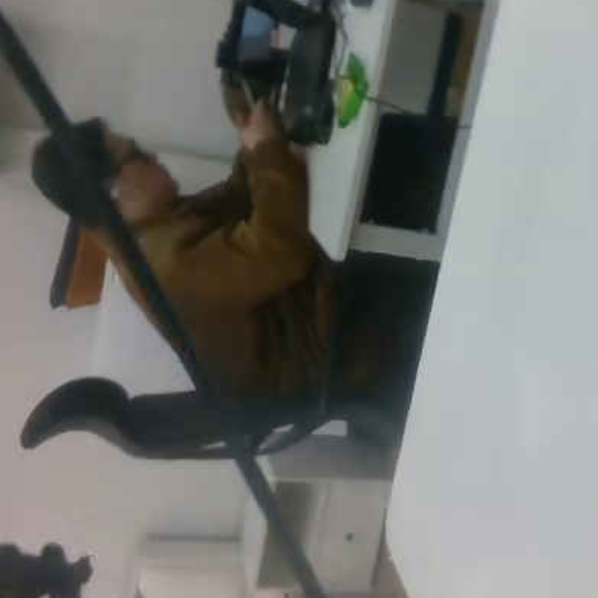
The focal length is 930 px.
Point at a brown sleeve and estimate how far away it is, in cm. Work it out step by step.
Position in the image: (245, 262)
Endpoints: (213, 305), (305, 169)
Size in the image = sqrt((305 - 213)**2 + (305 - 169)**2) = 164 px
Physical size ~ 32.0 cm
Depth = focal length * physical size / size in the image = 930 * 32.0 / 164 = 181.5 cm
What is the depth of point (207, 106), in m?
3.054
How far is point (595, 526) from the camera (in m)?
0.466
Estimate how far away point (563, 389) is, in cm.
51.3
